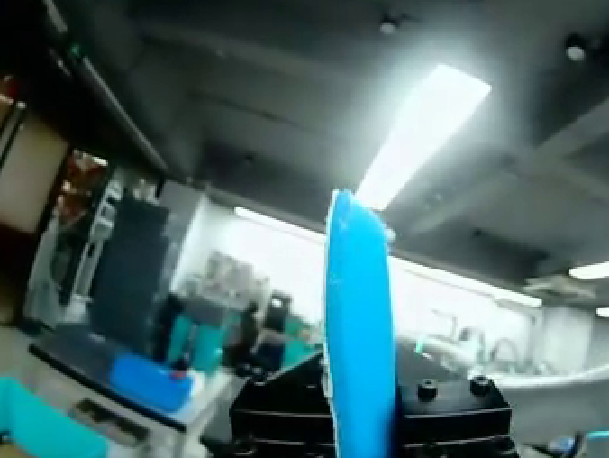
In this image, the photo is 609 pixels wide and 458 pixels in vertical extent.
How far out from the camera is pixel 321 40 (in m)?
2.507

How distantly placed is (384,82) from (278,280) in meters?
2.887

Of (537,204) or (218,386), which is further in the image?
(537,204)

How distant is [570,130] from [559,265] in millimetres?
2865

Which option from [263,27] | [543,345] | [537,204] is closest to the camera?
[263,27]

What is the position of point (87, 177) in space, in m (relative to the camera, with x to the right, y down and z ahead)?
(-2.765, -0.594, 4.217)

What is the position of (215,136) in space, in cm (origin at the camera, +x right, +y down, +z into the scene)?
(-112.7, -112.4, 454.8)

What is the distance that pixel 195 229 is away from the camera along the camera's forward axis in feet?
16.421

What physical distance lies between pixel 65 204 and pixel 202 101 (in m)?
2.172

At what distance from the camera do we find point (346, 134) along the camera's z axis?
351.2 centimetres

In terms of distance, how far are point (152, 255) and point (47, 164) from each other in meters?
3.206

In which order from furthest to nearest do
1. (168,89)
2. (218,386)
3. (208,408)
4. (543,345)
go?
1. (543,345)
2. (168,89)
3. (218,386)
4. (208,408)

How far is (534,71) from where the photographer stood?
77.19 inches

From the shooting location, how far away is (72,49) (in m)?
2.881

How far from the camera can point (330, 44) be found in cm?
250.3

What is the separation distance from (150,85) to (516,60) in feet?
10.884

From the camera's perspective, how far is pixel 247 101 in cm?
359.8

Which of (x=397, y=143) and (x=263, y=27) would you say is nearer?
(x=397, y=143)

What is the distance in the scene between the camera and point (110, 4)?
8.126 ft

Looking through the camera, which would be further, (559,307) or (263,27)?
(559,307)

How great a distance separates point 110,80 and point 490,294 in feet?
17.764

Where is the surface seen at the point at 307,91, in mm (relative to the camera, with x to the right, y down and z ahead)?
(0, -1166, 3102)

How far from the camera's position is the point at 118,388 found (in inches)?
53.82
